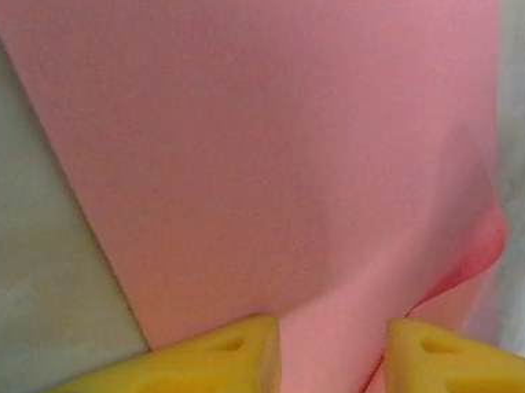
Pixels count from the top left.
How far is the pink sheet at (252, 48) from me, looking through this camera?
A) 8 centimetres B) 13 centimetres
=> A
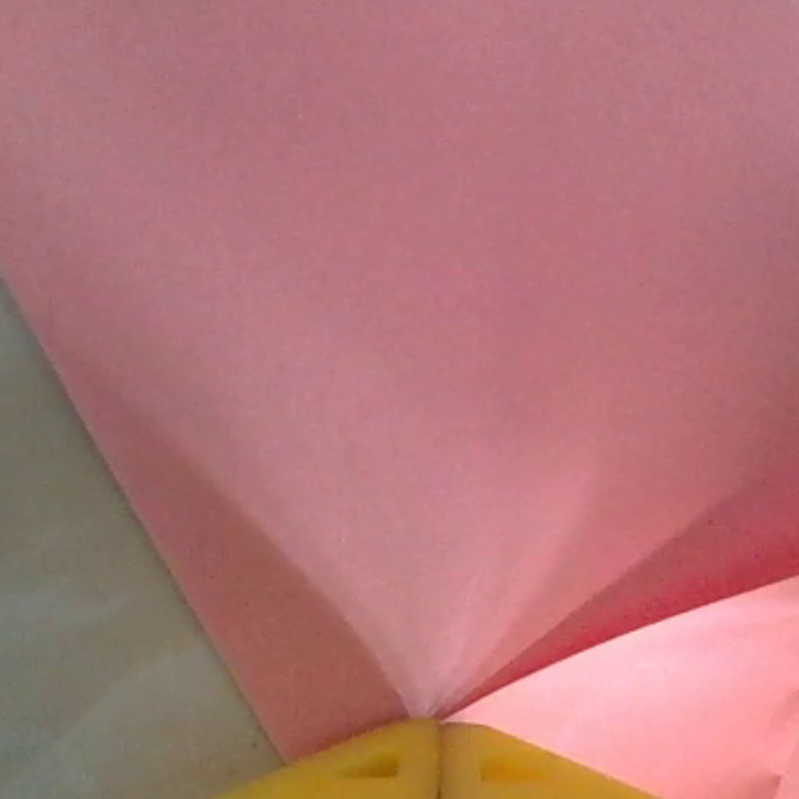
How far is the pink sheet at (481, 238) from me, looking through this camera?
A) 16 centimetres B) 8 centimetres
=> B
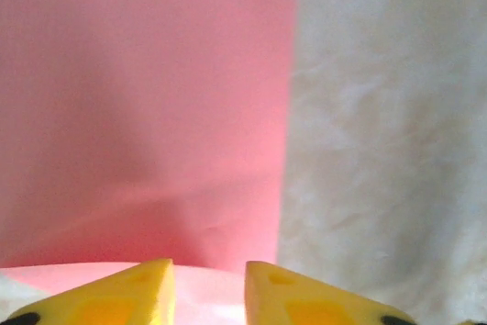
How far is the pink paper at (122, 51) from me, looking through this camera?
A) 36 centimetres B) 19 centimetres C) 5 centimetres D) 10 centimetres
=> D
